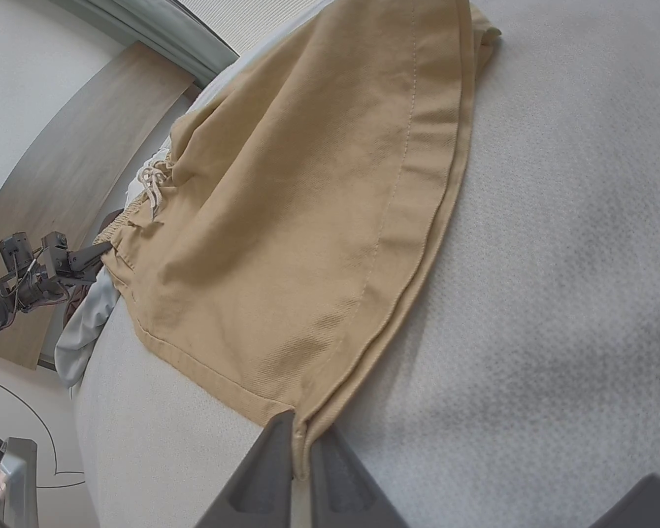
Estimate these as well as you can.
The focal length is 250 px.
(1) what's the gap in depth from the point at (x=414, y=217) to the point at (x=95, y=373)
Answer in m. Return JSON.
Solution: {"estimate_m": 0.140}
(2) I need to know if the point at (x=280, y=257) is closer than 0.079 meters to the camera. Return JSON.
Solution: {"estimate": false}
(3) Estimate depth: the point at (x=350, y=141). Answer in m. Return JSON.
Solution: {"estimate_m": 0.141}
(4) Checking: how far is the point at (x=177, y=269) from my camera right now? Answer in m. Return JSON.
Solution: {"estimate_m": 0.185}
